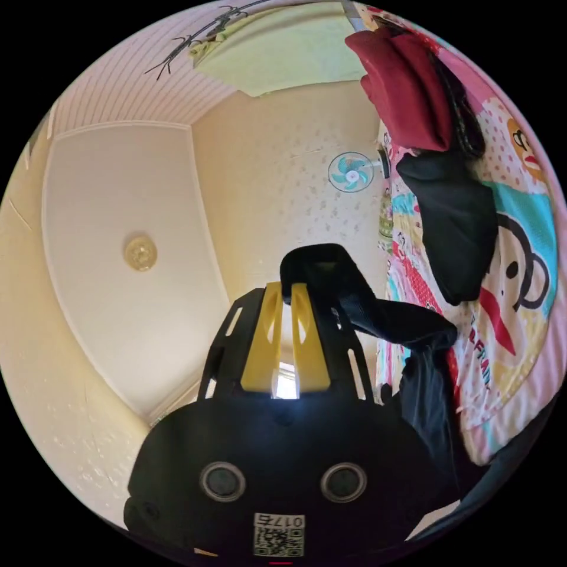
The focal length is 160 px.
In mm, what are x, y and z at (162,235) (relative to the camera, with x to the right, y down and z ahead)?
(-1715, -755, 1898)

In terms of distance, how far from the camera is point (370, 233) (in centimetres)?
157.4

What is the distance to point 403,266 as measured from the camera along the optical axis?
104.8cm

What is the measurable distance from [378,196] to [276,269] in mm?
1528

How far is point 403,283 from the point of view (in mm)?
1031

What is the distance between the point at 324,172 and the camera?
1430 mm

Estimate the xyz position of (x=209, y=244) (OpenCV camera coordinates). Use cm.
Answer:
(-123.5, -76.1, 256.8)

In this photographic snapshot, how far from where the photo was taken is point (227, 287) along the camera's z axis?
9.833 feet

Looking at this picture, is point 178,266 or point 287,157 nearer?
point 287,157

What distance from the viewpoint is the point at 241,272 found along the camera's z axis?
265.4 centimetres

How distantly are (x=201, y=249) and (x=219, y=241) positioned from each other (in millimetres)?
328

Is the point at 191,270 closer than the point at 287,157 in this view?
No

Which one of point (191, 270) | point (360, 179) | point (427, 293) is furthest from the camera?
point (191, 270)

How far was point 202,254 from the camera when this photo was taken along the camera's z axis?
2.50 meters

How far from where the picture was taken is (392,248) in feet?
4.42

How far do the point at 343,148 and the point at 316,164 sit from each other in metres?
0.33

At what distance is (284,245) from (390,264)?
4.231 ft

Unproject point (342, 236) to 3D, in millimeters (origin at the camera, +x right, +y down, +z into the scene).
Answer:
(665, -593, 1733)

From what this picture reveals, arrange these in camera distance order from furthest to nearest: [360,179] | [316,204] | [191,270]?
[191,270]
[316,204]
[360,179]

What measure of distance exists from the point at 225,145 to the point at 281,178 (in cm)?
96.8

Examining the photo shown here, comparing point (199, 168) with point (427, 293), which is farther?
point (199, 168)

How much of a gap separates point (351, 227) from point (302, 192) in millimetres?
659

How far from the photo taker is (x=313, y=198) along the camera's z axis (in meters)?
1.63
